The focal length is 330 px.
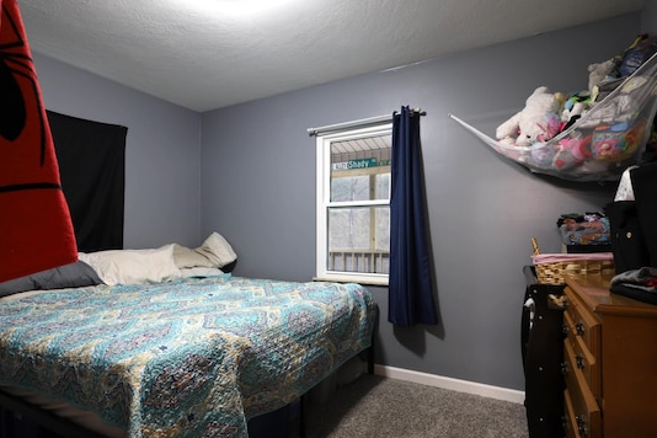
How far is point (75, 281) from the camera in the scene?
2206 millimetres

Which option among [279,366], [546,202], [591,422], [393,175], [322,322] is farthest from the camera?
[393,175]

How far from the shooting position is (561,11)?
205 centimetres

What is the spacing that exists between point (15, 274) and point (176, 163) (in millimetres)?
3298

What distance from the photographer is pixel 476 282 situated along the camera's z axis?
2.38 meters

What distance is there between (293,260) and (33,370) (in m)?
2.09

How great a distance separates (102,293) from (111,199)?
3.42 feet

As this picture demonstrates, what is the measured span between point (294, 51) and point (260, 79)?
22.7 inches

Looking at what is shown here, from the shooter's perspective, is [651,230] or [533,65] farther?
[533,65]

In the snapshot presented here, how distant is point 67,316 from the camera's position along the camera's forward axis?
1.53 meters

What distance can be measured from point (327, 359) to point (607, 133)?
1.78m

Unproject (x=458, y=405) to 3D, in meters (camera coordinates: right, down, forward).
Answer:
(0.85, 1.23, 2.14)

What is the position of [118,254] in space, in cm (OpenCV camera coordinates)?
(-172, 29, 263)

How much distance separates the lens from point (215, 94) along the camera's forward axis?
321 centimetres

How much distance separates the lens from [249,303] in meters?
1.87

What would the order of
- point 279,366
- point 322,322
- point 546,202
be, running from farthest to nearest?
point 546,202, point 322,322, point 279,366

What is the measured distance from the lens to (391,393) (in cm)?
230

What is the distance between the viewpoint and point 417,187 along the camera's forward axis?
2.52 meters

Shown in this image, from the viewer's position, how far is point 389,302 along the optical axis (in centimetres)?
253

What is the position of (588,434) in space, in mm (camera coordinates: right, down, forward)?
(650, 541, 819)

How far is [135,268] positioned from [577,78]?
11.2 ft

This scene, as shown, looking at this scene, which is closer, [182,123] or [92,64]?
[92,64]

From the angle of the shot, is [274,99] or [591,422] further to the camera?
[274,99]
